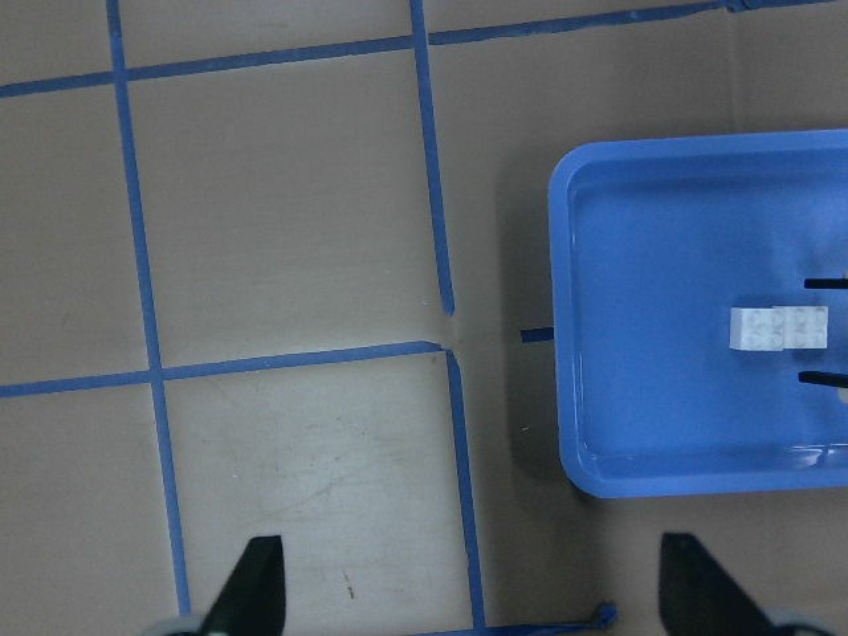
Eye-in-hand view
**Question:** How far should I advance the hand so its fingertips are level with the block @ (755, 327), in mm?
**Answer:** Approximately 308 mm.

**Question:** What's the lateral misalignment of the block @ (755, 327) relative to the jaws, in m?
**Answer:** Estimate: 0.237 m to the right.

